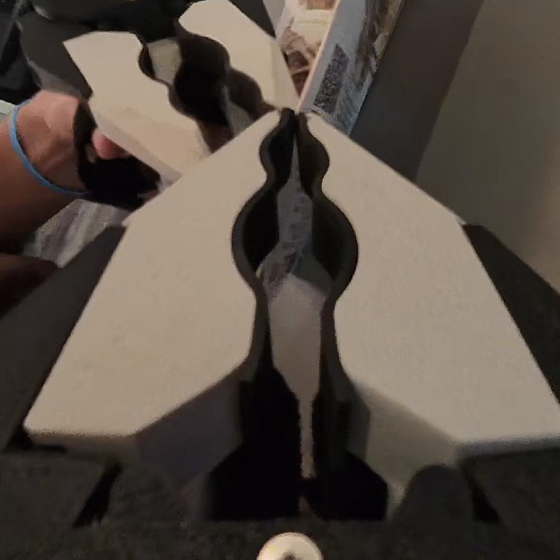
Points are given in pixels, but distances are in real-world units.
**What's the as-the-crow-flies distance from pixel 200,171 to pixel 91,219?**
40.9 cm

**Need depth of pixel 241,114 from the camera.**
19.9 cm

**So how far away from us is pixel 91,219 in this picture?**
48.9 cm

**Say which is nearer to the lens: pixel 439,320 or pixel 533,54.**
pixel 439,320

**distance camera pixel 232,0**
21.7 cm

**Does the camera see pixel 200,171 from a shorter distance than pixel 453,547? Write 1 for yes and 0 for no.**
0

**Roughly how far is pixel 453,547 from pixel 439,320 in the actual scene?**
3.1 cm

